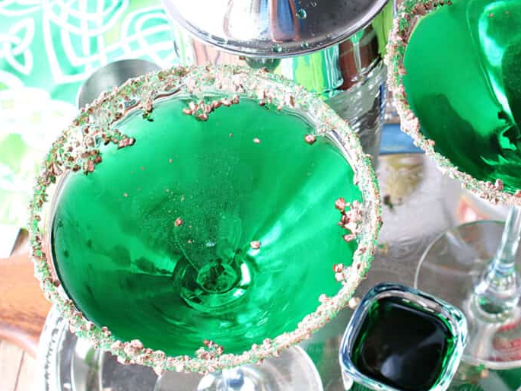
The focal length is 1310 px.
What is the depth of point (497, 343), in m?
0.54
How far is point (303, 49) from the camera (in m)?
0.47
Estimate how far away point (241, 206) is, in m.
0.48
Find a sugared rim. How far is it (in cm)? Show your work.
Location: (203, 103)
Opposite edges: (31, 202), (377, 192)
Apparent span = sqrt((377 - 31)**2 + (202 - 192)**2) = 346 px
True span ~ 11.9 cm
Depth = focal length * true span / apparent span = 1310 * 11.9 / 346 = 45.1 cm
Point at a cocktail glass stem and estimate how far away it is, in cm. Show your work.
Location: (502, 271)
Opposite edges: (490, 314), (518, 207)
Apparent span = sqrt((518 - 490)**2 + (314 - 207)**2) = 111 px
True span ~ 4.7 cm
Depth = focal length * true span / apparent span = 1310 * 4.7 / 111 = 55.5 cm
